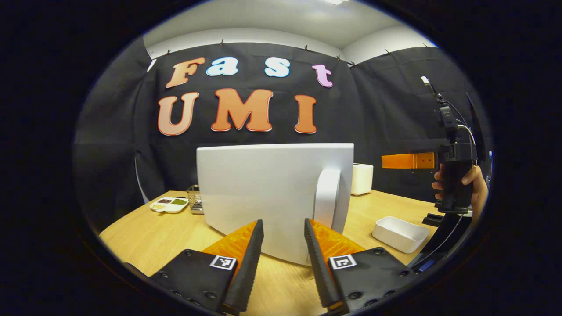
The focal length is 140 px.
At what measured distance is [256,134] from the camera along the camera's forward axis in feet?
2.711

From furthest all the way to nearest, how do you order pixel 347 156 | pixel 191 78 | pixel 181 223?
pixel 191 78 > pixel 181 223 > pixel 347 156

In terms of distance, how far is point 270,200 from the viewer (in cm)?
19.3

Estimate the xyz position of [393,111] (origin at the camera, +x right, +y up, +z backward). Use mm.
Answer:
(937, 454, -819)

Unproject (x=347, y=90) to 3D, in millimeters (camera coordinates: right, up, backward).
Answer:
(577, 675, -971)

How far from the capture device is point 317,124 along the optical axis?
2.949 feet

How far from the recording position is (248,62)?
0.773m

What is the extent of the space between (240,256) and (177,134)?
0.897m

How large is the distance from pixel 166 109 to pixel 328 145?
0.996 meters

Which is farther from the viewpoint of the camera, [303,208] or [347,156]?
[303,208]

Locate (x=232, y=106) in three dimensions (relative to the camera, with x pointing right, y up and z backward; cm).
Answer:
(-29.0, 36.1, -75.5)

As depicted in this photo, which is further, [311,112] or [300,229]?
[311,112]

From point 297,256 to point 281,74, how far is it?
108.8 cm

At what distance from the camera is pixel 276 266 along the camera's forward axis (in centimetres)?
19.9

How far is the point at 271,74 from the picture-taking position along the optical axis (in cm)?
81.2

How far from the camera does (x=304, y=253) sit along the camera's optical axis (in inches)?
6.73

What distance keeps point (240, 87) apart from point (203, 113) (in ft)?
0.956

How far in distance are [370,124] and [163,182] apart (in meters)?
1.570

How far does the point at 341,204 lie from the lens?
14.8cm

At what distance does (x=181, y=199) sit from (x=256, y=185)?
554mm

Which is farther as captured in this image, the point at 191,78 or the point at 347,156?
the point at 191,78

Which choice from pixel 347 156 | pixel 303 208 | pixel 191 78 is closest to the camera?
pixel 347 156

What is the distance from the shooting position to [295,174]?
0.562 feet
